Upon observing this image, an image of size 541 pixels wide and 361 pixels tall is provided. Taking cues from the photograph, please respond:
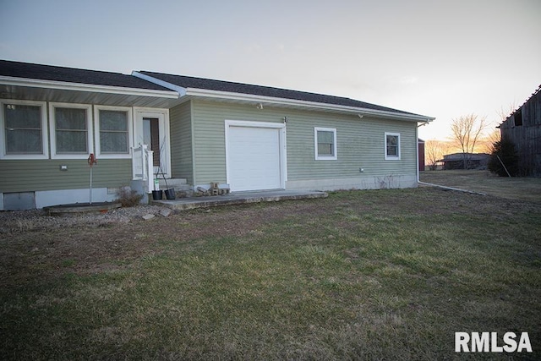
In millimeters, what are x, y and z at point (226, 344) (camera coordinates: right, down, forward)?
(-298, 1121, 2311)

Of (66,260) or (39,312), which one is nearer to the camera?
(39,312)

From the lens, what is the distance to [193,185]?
9.86 m

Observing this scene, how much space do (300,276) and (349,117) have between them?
36.3 feet

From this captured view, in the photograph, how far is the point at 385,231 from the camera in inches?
225

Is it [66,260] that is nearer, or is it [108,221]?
[66,260]

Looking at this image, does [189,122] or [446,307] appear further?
[189,122]

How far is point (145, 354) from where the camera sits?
2191mm

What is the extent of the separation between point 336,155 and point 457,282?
33.1 feet

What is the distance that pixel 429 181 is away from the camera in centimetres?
2006

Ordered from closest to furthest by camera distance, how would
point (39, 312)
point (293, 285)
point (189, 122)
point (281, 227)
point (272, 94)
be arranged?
point (39, 312) → point (293, 285) → point (281, 227) → point (189, 122) → point (272, 94)

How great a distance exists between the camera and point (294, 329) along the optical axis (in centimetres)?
253

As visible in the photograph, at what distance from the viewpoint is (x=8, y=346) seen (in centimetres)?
227

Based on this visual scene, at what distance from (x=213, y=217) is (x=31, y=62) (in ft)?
32.0

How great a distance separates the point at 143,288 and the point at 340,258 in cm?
233

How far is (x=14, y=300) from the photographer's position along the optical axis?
2.99 m

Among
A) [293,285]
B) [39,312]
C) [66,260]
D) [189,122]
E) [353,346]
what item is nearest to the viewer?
[353,346]

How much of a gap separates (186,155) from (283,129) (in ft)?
11.6

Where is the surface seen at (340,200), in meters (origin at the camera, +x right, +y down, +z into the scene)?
(1.98, 0.57, 9.58)

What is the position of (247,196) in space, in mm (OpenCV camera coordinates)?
(-642, 444, 9336)

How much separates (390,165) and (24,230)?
13627mm

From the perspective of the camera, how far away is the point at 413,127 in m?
16.2

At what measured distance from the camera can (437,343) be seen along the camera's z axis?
2.33 metres
